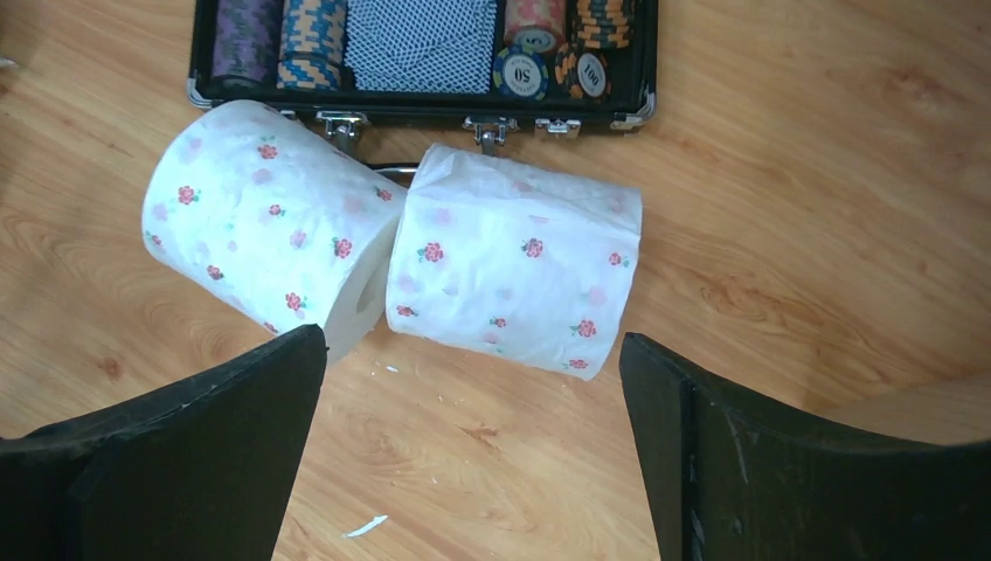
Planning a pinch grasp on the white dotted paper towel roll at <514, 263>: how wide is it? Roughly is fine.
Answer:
About 11 cm
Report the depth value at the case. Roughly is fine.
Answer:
About 31 cm
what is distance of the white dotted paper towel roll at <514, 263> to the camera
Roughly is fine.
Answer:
About 24 cm
